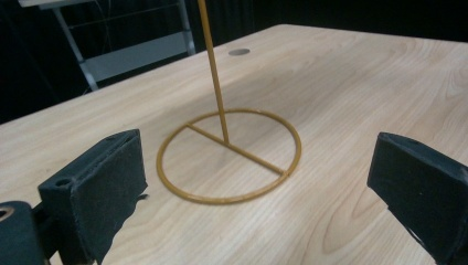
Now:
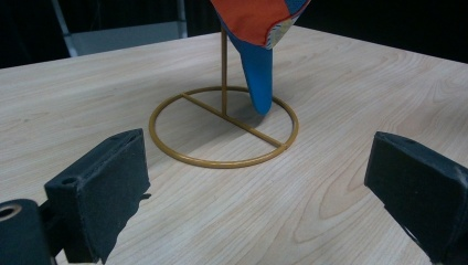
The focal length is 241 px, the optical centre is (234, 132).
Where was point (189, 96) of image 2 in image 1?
[193, 125]
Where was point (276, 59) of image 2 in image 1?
[278, 69]
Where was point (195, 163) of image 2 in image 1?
[201, 201]
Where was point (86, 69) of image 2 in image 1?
[97, 106]
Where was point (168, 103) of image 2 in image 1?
[173, 135]
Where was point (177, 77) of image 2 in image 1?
[181, 105]
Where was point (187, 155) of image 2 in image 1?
[193, 192]
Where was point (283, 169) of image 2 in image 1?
[286, 199]
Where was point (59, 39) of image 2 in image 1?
[75, 66]
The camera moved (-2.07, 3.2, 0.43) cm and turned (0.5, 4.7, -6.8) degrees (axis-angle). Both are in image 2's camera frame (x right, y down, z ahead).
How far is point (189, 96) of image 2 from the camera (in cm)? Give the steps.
Same point in image 1: (193, 125)
Lens distortion: small
Without the rotation = (193, 125) rotated by (-0.5, -4.7, 6.8) degrees = (173, 121)
Parallax in y = 121 − 96 = 25 px
Pixels from centre = 121 − 132 = -11 px
Depth = (focal length × move down − pixels from centre × move ahead) ÷ parallax = (241 × 3.2 − (-11) × 0.43) ÷ 25 = (771.2 − (-4.73)) ÷ 25 = 775.93 ÷ 25 = 31.0 cm
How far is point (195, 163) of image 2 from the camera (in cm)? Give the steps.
Same point in image 1: (201, 201)
Lens distortion: small
Without the rotation = (201, 201) rotated by (-0.5, -4.7, 6.8) degrees = (172, 199)
Parallax in y = 199 − 163 = 36 px
Pixels from centre = 199 − 132 = 67 px
Depth = (focal length × move down − pixels from centre × move ahead) ÷ parallax = (241 × 3.2 − 67 × 0.43) ÷ 36 = (771.2 − 28.81) ÷ 36 = 742.39 ÷ 36 = 20.6 cm
